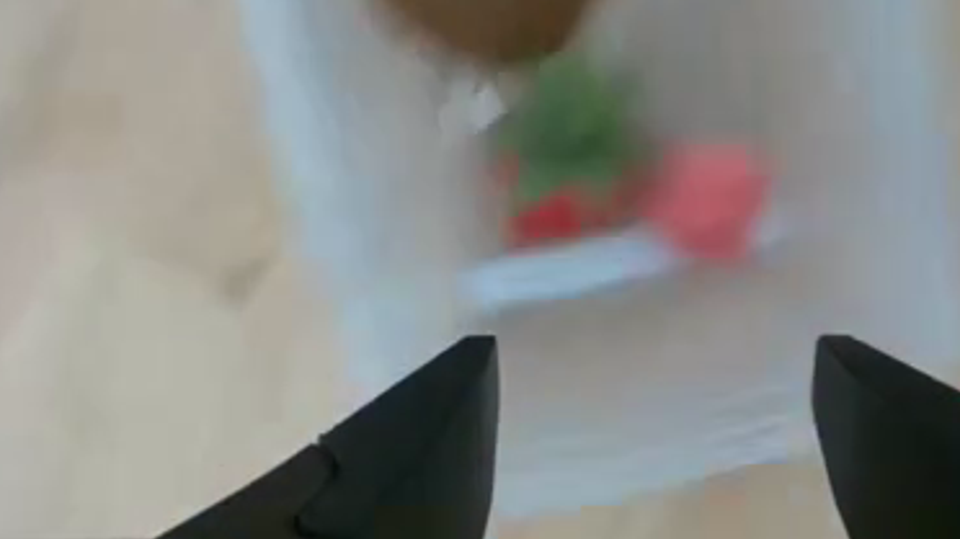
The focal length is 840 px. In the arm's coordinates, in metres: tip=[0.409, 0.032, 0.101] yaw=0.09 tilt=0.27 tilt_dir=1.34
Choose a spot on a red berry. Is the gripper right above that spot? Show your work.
Red berry: pixel (703, 194)
Going straight down, the gripper lands at: (593, 274)
Gap right in the picture ~ 0.023 m
Gap up in the picture ~ 0.021 m
Picture right, in the arm's axes = (cos(yaw), sin(yaw)) = (cos(0.09), sin(0.09)) = (0.996, 0.090)
Picture up, in the arm's axes = (-sin(yaw), cos(yaw)) = (-0.090, 0.996)
Move = gap right * picture right + gap up * picture up = 0.023 * (0.996, 0.090) + 0.021 * (-0.090, 0.996) = (0.021, 0.023) m
New position = tip + move = (0.409, 0.032) + (0.021, 0.023) = (0.430, 0.055) m
Length of the move = sqrt(0.021**2 + 0.023**2) = 0.031 m
Lined up (within 0.02 m)? 0.031 >= 0.02, so no
